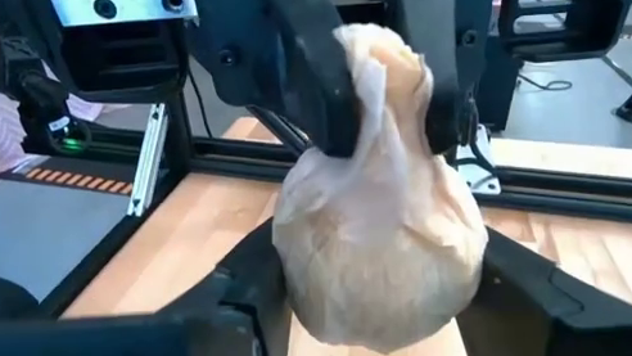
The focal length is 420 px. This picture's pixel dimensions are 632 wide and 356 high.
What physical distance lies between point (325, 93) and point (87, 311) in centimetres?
43.5

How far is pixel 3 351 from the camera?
0.037 m

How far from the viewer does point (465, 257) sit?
79mm

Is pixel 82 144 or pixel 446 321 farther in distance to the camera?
pixel 82 144

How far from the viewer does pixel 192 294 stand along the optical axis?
0.222 ft

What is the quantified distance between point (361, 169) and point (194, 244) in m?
0.448

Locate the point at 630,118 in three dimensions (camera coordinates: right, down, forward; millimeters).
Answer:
(2042, -384, 2632)

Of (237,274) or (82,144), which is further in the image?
(82,144)

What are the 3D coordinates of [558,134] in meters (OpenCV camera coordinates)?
(1.488, -0.268, 2.510)

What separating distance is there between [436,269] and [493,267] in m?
0.010

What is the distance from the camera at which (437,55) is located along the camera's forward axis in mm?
82

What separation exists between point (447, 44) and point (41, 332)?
80 mm

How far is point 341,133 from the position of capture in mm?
77

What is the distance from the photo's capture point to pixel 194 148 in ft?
2.057

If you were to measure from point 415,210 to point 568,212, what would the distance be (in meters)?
0.530

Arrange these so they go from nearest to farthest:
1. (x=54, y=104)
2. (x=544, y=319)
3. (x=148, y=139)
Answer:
(x=544, y=319) < (x=148, y=139) < (x=54, y=104)

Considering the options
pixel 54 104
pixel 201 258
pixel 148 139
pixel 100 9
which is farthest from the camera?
pixel 54 104

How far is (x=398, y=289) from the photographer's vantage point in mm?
78

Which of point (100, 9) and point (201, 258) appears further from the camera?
point (201, 258)

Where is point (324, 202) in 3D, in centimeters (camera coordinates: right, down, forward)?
(0.2, 0.5, 8.1)

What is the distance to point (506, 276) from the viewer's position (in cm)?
7.1

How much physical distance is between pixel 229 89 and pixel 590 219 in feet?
1.771

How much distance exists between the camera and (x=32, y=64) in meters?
0.606
